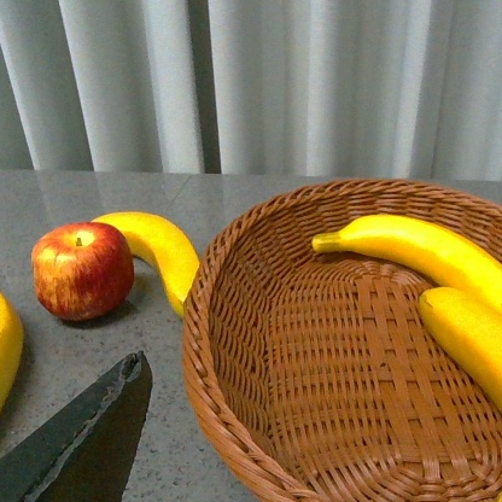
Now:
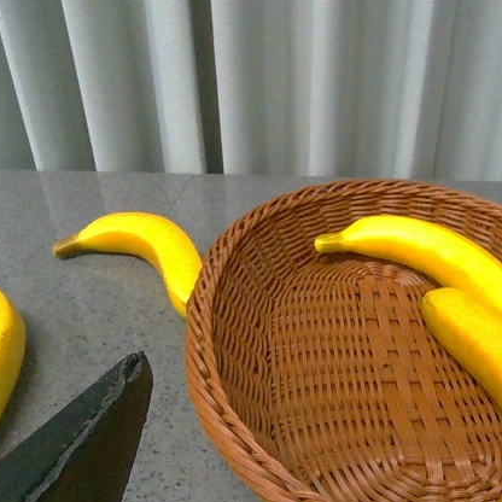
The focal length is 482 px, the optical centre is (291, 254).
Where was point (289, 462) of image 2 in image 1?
[285, 461]
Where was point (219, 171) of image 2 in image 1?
[216, 171]
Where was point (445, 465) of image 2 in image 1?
[442, 463]
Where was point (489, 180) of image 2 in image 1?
[487, 179]
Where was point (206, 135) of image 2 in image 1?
[204, 135]
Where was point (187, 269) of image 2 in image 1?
[185, 269]
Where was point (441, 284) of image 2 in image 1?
[438, 283]
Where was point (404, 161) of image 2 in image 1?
[403, 160]
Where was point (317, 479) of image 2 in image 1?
[314, 478]
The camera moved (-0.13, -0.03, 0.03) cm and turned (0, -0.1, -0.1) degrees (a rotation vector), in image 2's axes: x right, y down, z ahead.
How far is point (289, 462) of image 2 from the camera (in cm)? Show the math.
Match in image 1: (285, 461)
Lens distortion: small
Corrected for the turn = (285, 461) rotated by (0, 0.1, 0.1) degrees = (285, 461)
Parallax in x = 285 - 289 = -4 px, too small to triangulate
Depth by eye ≈ 24.6 cm
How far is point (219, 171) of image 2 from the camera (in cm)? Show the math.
Match in image 1: (216, 171)
Lens distortion: small
Corrected for the turn = (216, 171) rotated by (0, 0.1, 0.1) degrees = (217, 171)
Parallax in x = 217 - 219 = -2 px, too small to triangulate
Depth by eye ≈ 65.4 cm
